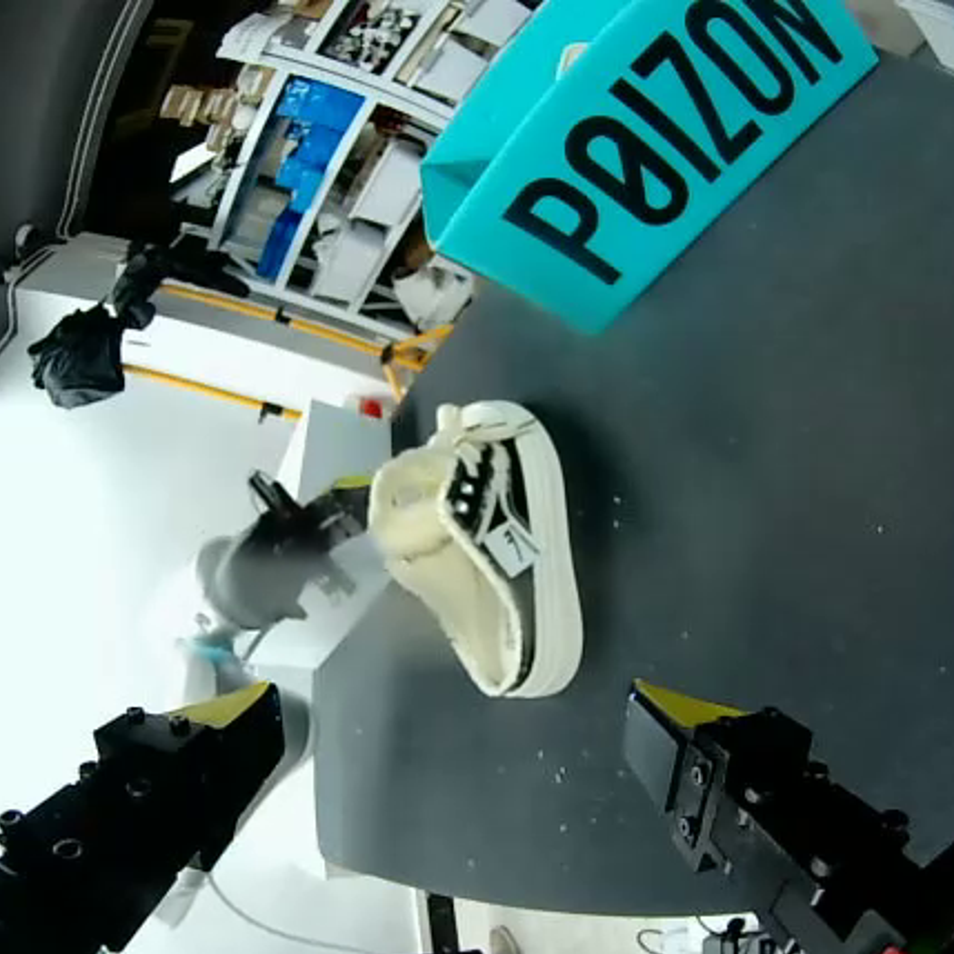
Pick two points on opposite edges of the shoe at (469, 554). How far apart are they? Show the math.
Actual span: about 12.7 cm
Endpoints: (388, 565), (569, 541)
Span in pixels = sqrt((569 - 388)^2 + (565 - 541)^2) = 183 px
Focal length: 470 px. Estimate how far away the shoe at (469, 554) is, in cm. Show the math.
Depth = focal length * actual span / span in pixels = 470 * 12.7 / 183 = 32.6 cm
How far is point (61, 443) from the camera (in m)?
1.422
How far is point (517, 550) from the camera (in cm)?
29.8
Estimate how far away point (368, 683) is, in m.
0.604
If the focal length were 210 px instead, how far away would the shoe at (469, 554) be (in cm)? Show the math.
Depth = focal length * actual span / span in pixels = 210 * 12.7 / 183 = 14.6 cm
